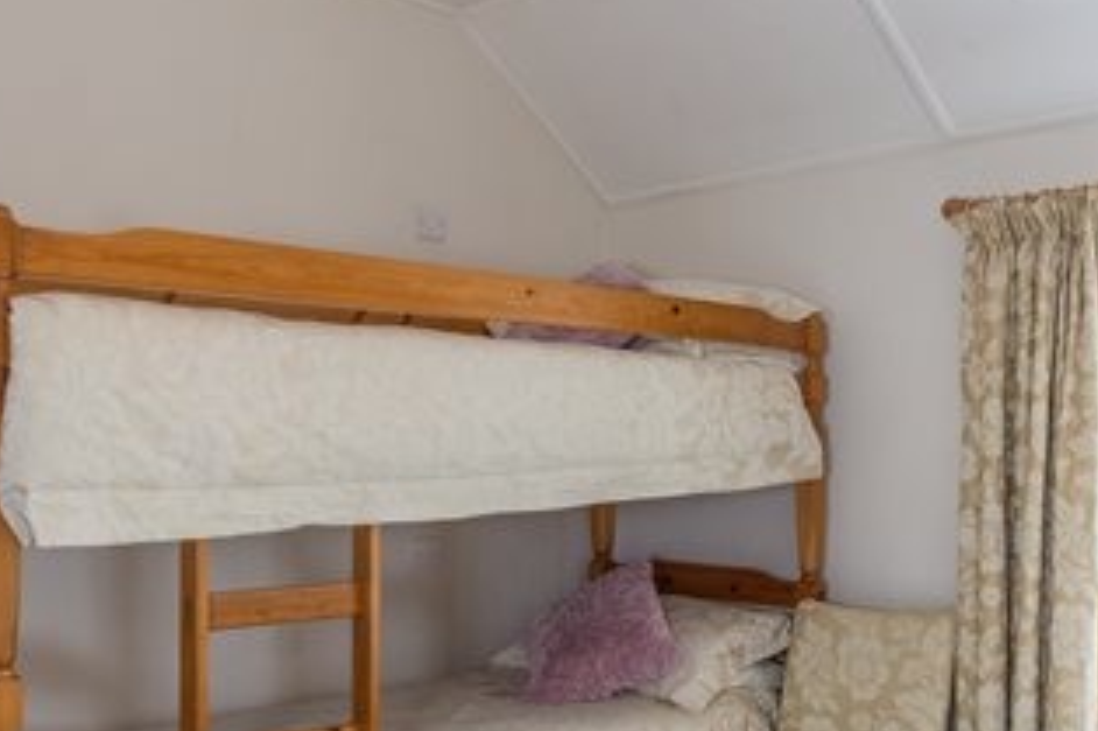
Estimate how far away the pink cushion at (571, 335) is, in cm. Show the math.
Edge pixels: (493, 329), (643, 342)
Real size ≈ 35.1 cm
Apparent size = √((643 - 493)² + (342 - 329)²) = 151 px
Focal length ≈ 1280 px
Distance = focal length · real size / apparent size = 1280 · 35.1 / 151 = 297.5 cm
